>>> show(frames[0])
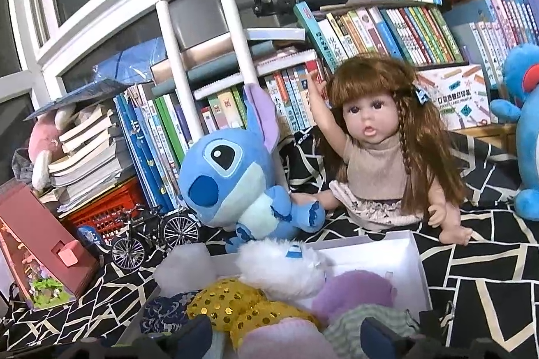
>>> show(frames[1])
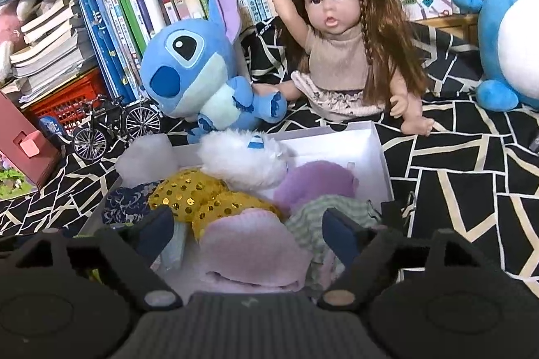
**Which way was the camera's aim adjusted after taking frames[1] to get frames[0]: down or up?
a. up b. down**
a

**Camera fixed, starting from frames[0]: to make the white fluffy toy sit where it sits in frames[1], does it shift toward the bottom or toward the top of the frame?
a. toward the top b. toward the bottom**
a

